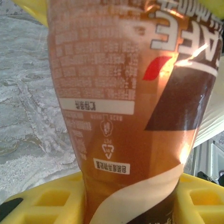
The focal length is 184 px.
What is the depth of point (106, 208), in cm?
6.4
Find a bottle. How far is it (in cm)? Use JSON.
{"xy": [133, 117], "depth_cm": 5.3}
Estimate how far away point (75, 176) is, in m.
0.082
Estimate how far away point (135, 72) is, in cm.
4.9
